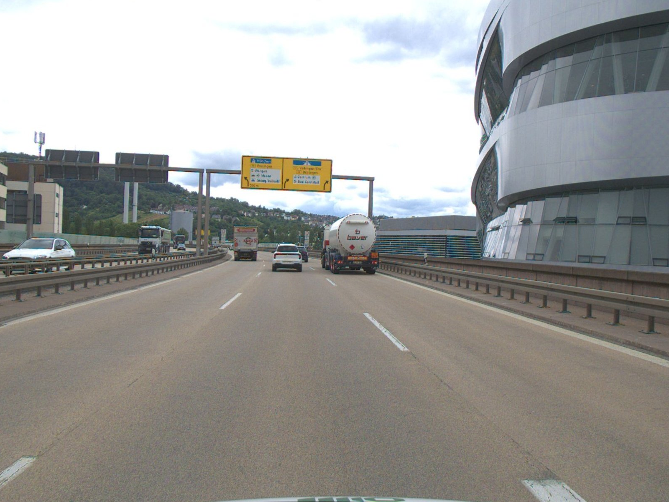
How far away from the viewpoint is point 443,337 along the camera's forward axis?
11953mm

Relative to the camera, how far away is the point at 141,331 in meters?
12.2

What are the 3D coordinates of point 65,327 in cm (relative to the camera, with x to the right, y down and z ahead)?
(-504, 137, 1252)

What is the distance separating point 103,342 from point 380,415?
235 inches

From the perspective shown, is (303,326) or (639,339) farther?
(303,326)

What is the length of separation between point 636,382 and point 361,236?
3006cm

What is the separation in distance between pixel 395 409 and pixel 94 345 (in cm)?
581

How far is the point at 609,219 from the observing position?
211 ft

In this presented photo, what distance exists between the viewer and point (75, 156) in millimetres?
58576

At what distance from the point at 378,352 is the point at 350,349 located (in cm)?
54

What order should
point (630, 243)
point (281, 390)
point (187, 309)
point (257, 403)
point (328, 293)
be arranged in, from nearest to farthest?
1. point (257, 403)
2. point (281, 390)
3. point (187, 309)
4. point (328, 293)
5. point (630, 243)

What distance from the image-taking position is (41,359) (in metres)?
8.99

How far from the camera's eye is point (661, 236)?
6176cm

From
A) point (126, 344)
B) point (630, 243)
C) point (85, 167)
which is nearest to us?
point (126, 344)

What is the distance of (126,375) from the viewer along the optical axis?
8002 millimetres

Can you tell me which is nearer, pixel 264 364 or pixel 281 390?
pixel 281 390

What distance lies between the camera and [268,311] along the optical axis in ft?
54.2

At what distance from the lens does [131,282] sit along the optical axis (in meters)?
26.0

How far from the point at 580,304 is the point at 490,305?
2.31 metres

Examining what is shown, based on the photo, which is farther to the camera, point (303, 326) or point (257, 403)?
point (303, 326)

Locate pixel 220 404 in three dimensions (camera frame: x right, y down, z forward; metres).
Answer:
(-1.14, 1.45, 6.69)

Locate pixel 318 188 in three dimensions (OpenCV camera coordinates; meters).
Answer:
(-1.41, -5.26, 59.84)

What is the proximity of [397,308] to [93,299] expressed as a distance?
28.0 ft
